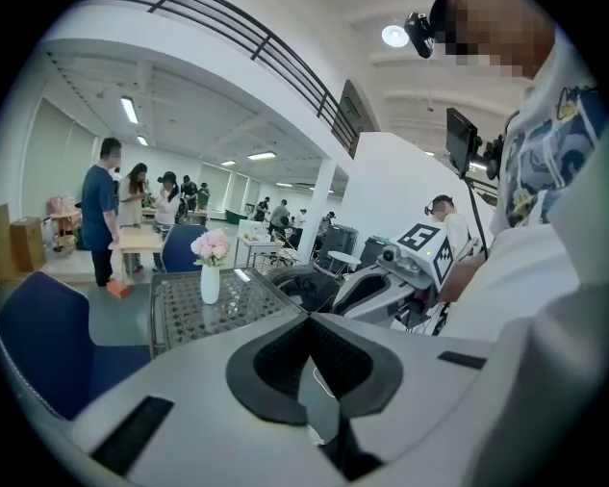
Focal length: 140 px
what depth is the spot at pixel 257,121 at 2.03 metres.
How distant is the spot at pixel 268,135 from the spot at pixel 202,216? 2.76 metres.
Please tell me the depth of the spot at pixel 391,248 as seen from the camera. 0.22 metres.
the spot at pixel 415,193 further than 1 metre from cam Yes.
